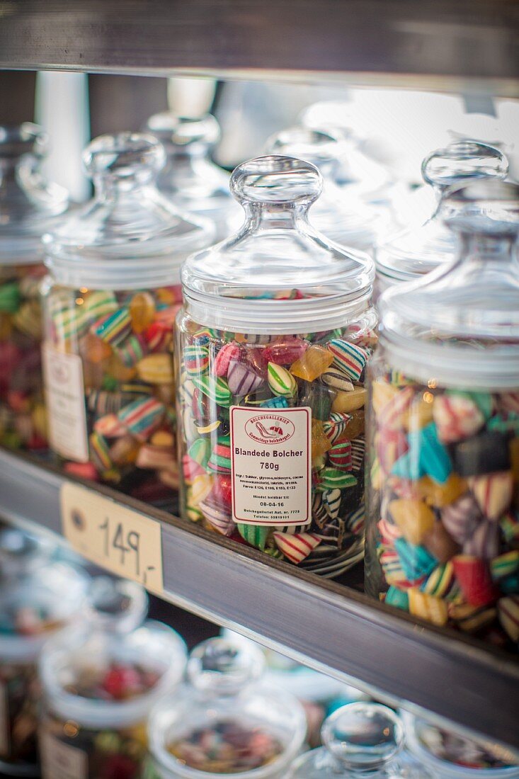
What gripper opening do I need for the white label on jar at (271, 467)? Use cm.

4.3cm.

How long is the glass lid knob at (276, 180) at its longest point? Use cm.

5.0cm.

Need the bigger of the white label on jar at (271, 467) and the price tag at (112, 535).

The price tag.

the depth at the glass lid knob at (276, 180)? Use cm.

75.3cm.

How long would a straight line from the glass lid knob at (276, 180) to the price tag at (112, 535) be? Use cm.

25.0cm.

